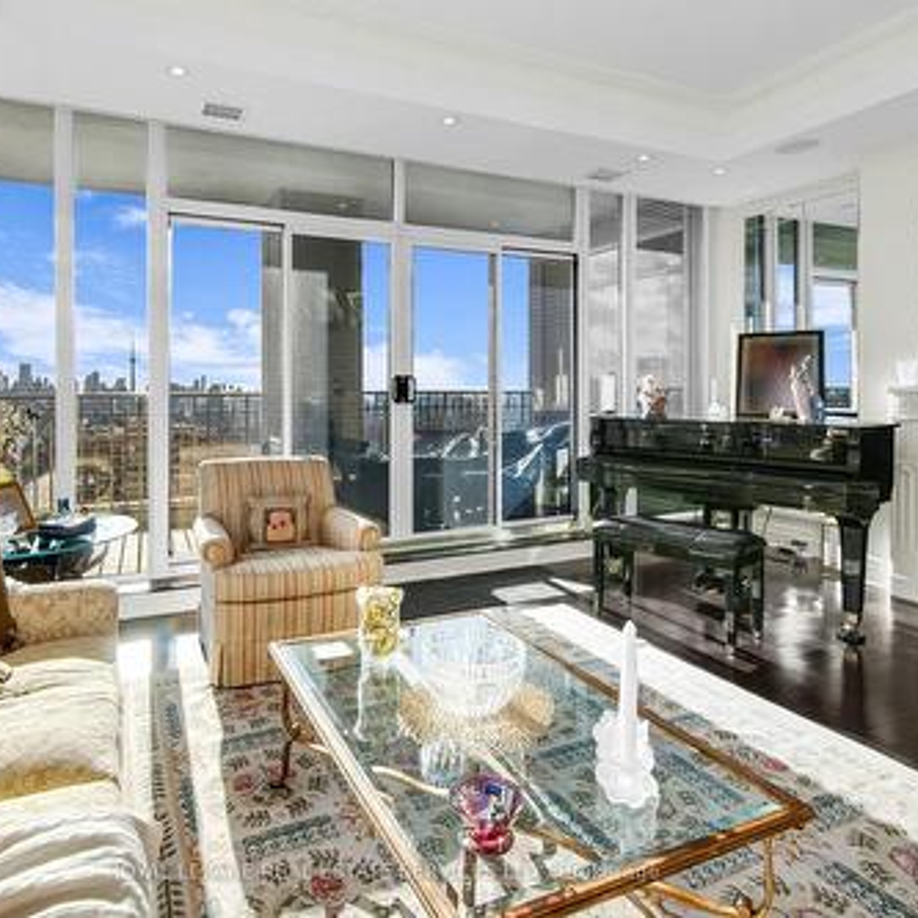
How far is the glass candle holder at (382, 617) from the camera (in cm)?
237.5
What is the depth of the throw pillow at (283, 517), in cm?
367.2
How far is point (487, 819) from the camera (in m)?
1.334
